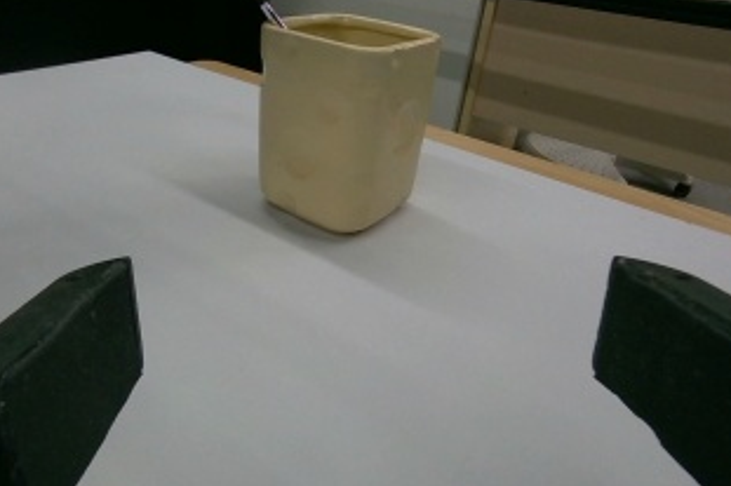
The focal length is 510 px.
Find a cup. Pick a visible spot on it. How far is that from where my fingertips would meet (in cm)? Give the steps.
Where the fingertips would meet: at (363, 275), depth ≈ 11.2 cm
Cup: at (351, 64), depth ≈ 24.7 cm
Ahead = object depth − fingertip depth = 24.7 − 11.2 = 13.5 cm
Right of the fingertips ≈ 0.5 cm
Down from the fingertips ≈ -9.4 cm
Straight-line distance = √(ahead² + right² + down²) = √(13.5² + 0.5² + (-9.4)²) = 16.5 cm
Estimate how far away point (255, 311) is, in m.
0.24
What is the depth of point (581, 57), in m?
1.28
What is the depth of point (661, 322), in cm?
7.9
